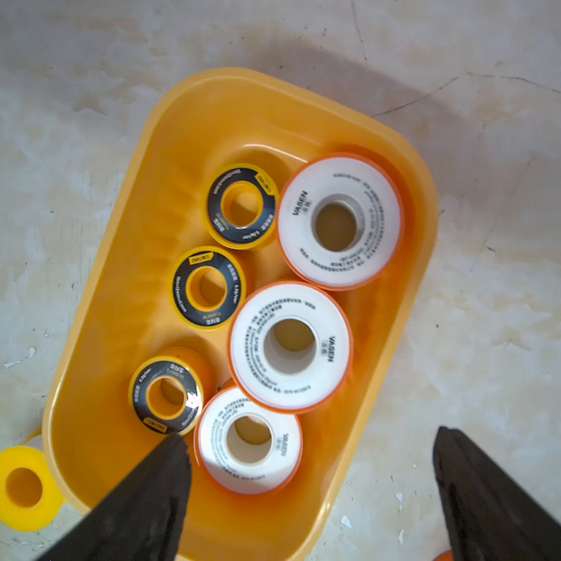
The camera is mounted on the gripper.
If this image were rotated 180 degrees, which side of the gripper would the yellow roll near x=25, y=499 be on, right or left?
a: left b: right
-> b
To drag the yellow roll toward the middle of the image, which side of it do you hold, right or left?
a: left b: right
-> b
